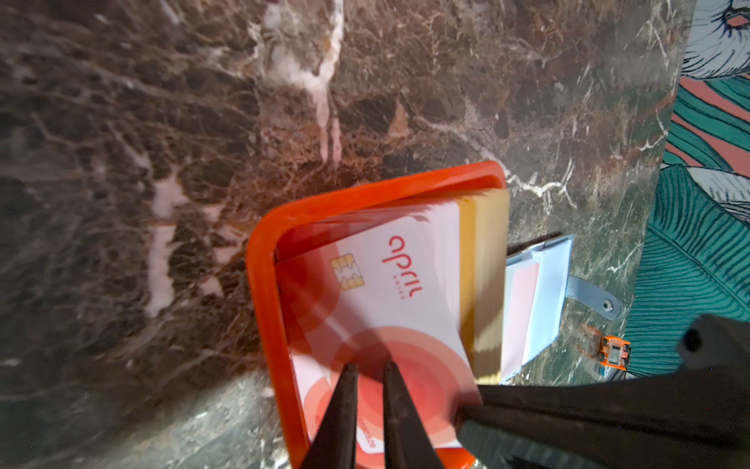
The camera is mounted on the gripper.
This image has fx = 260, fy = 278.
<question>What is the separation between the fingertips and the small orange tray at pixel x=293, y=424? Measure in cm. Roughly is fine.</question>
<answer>about 3 cm</answer>
